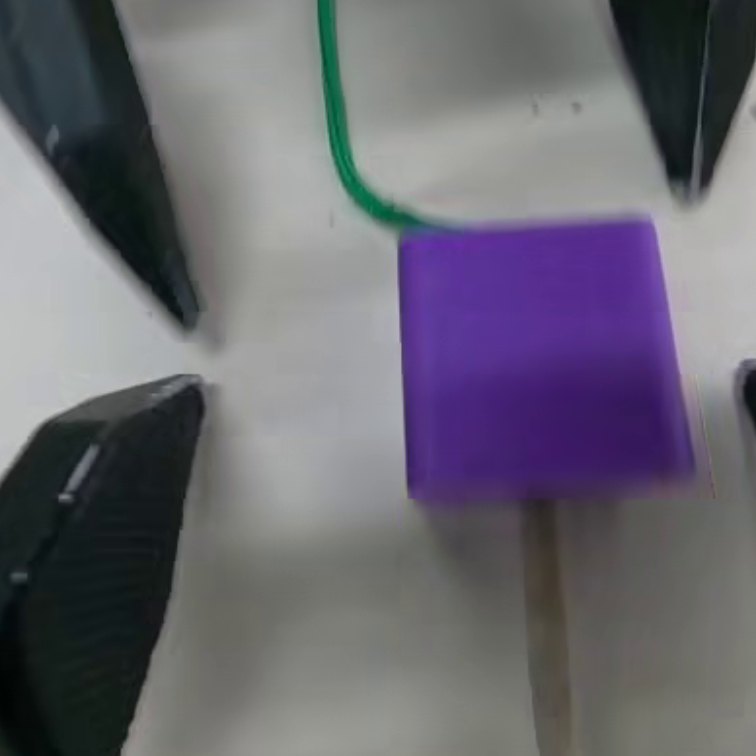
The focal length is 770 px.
What's the minimum gripper opening that fits around the purple block?
1.2 in wide.

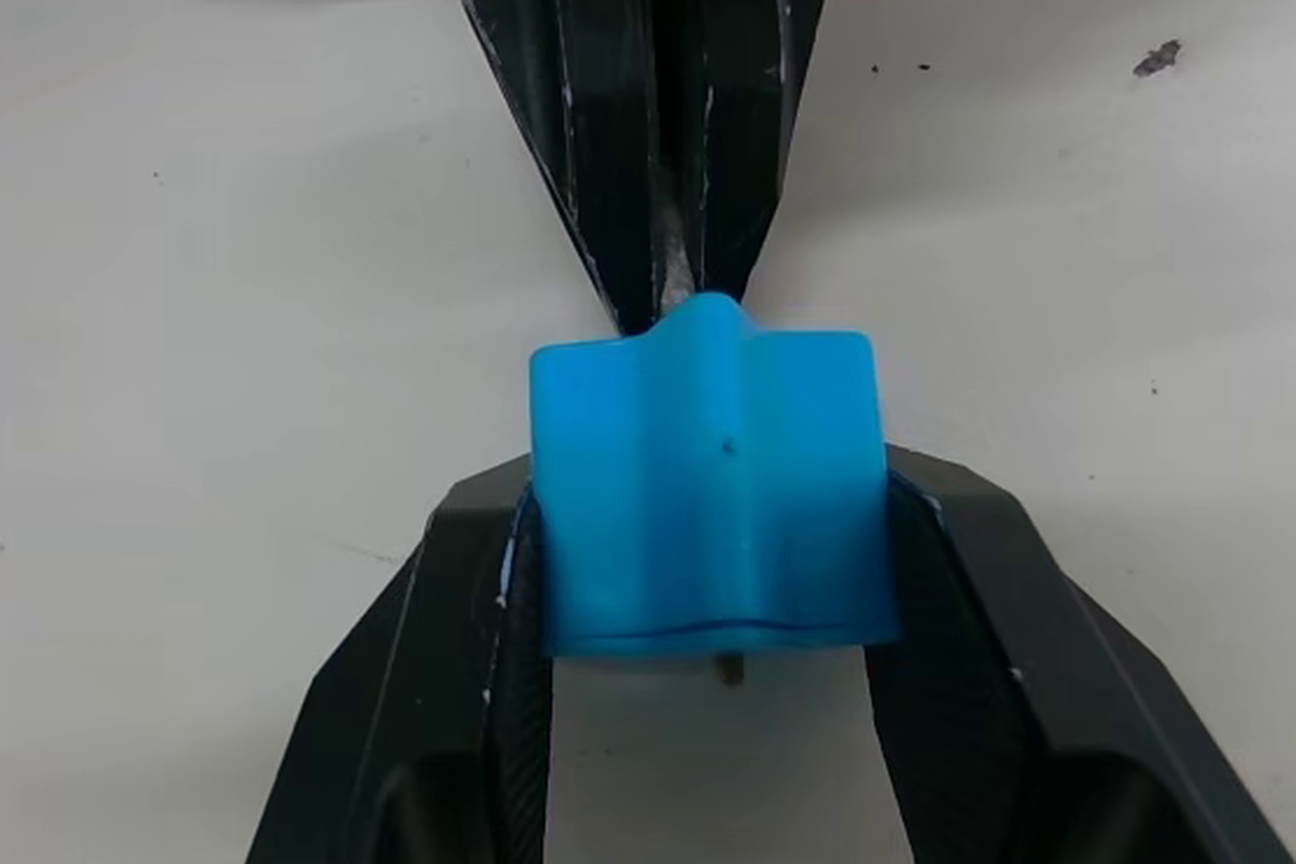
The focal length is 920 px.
What's the minimum gripper opening that fits around the small blue star-edged plastic block?
1.2 in wide.

